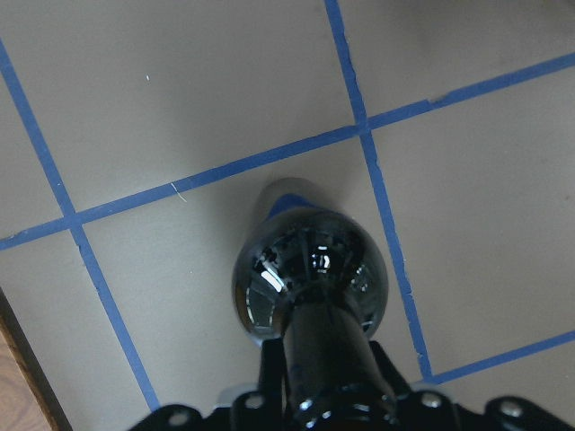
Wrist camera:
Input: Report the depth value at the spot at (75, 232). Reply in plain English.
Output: In this image, the depth of the spot at (75, 232) is roughly 12.9 in.
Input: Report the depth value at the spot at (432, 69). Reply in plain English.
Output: In this image, the depth of the spot at (432, 69) is roughly 12.6 in.
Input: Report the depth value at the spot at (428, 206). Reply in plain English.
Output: In this image, the depth of the spot at (428, 206) is roughly 13.5 in.
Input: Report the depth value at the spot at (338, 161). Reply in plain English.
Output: In this image, the depth of the spot at (338, 161) is roughly 13.0 in.
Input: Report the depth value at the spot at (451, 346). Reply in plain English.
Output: In this image, the depth of the spot at (451, 346) is roughly 14.7 in.
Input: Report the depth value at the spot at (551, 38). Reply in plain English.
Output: In this image, the depth of the spot at (551, 38) is roughly 12.6 in.
